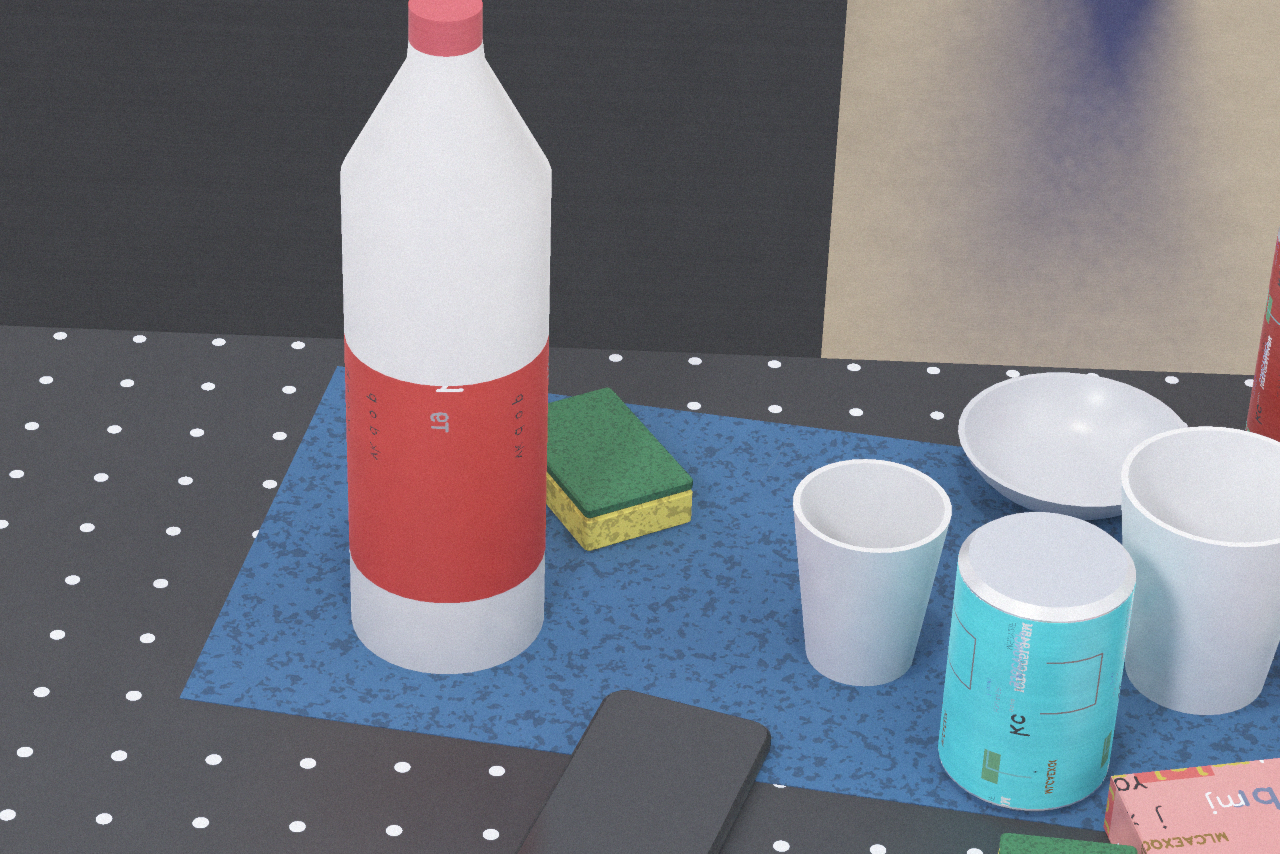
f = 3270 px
distance camera the bowl at x=1060, y=439
(A) 10.2 feet
(B) 5.3 feet
Answer:
B
What distance separates the can at x=1035, y=660 from the camera?
(A) 2.2 feet
(B) 8.8 feet
(C) 4.4 feet
Answer:
C
Which is further into the scene, the cup at x=1199, y=583 or the point at x=664, y=170?
(A) the point at x=664, y=170
(B) the cup at x=1199, y=583
Answer:
A
What distance separates the bottle at x=446, y=358 from the point at x=506, y=110?
(A) 0.4 feet
(B) 0.2 feet
(C) 0.1 feet
Answer:
A
Camera-to-bottle at x=446, y=358 range?
(A) 7.7 feet
(B) 22.5 feet
(C) 4.5 feet
(D) 13.1 feet
Answer:
C
How much larger is the depth of the point at x=604, y=336 than that of the point at x=506, y=110?
(A) 5.0 feet
(B) 3.3 feet
Answer:
A
What's the distance to the point at x=1045, y=504 from the camera position?
(A) 10.3 feet
(B) 5.0 feet
Answer:
B
